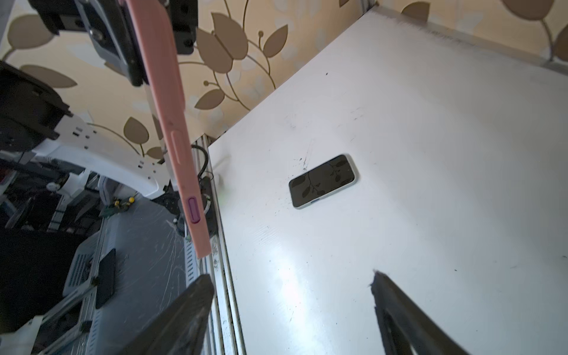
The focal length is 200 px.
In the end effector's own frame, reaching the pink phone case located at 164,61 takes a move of 6cm left, 9cm up and 4cm forward.
